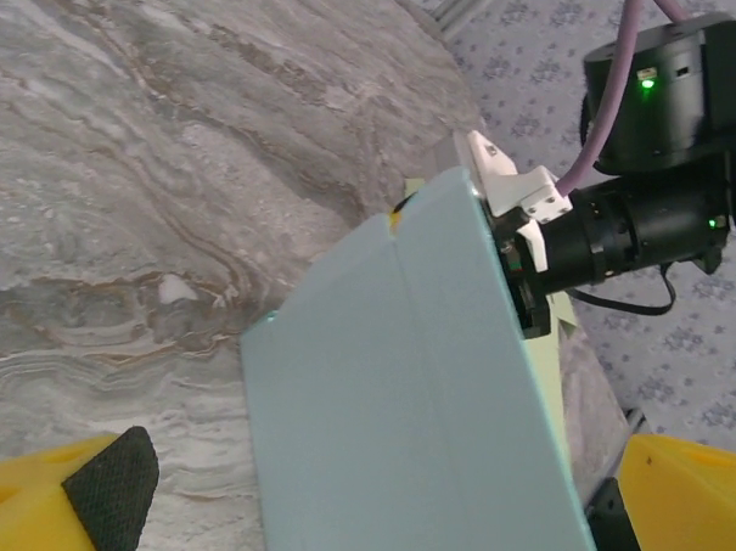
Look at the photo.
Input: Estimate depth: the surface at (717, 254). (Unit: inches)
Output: ~10.6 in.
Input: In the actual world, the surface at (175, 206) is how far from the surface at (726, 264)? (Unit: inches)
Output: ~27.1 in.
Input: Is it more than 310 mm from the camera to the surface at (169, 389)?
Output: No.
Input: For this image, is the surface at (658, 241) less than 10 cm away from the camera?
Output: No.
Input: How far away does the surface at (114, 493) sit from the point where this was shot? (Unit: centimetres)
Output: ~8.2 cm.
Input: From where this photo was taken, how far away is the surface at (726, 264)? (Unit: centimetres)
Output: ~62.9 cm.
